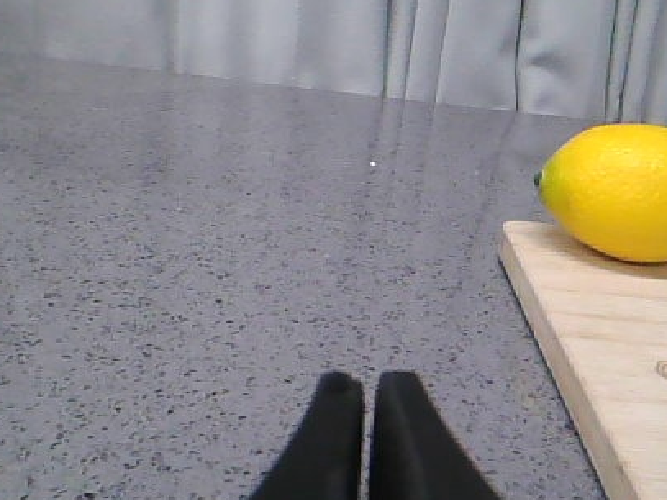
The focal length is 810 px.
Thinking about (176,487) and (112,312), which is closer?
(176,487)

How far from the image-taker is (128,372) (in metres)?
0.295

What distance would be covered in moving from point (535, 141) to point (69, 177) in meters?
0.358

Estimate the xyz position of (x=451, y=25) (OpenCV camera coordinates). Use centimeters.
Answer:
(10.3, -19.6, 69.2)

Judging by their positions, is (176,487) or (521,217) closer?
(176,487)

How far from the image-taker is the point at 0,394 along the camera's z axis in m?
0.278

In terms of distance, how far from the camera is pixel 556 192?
371mm

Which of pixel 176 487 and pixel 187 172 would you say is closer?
pixel 176 487

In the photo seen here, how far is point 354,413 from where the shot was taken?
0.100 meters

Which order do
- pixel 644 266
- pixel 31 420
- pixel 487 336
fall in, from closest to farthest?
pixel 31 420 < pixel 487 336 < pixel 644 266

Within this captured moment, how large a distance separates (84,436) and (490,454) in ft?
0.428

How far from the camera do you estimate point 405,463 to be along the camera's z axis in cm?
8.8

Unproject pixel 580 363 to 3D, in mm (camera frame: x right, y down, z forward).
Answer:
(90, 41, 293)

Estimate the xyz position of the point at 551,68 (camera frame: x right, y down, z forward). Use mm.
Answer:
(197, -164, 715)

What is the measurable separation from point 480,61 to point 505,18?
0.139 ft

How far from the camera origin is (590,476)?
10.47 inches

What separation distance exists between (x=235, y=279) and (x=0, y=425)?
128 mm

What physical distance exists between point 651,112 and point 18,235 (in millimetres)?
574

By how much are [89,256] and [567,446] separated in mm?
223

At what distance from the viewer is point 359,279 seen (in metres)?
0.381

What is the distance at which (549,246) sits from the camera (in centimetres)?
38.8

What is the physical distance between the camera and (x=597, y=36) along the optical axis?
69.1 centimetres

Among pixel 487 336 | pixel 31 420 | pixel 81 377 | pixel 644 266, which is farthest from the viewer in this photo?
pixel 644 266
